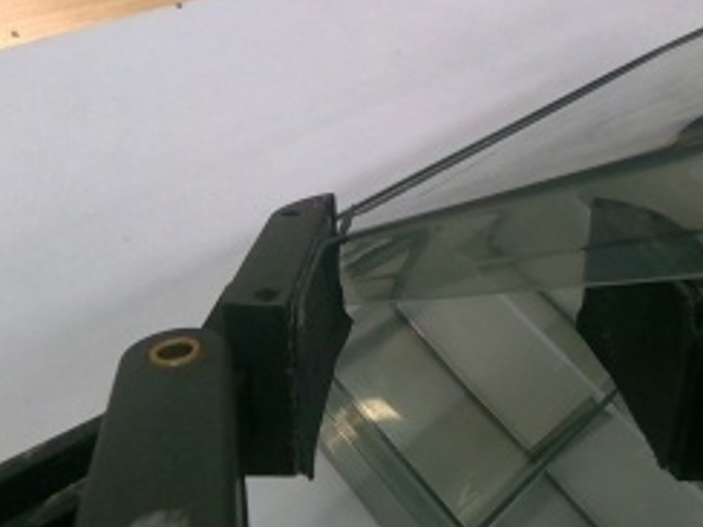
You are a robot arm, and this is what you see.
Question: what is distance between point (517, 491) and point (485, 315)
(Unit: cm)
Answer: 5.0 centimeters.

Question: Estimate depth: point (298, 439). (Unit: cm)
Answer: 8.2 centimeters.

Question: How much distance separates the camera from point (355, 251) (cm)?
Answer: 10.9 centimeters.

Question: Guess how far point (517, 491) is from the lens. (Unit: cm)
Answer: 17.1 centimeters.

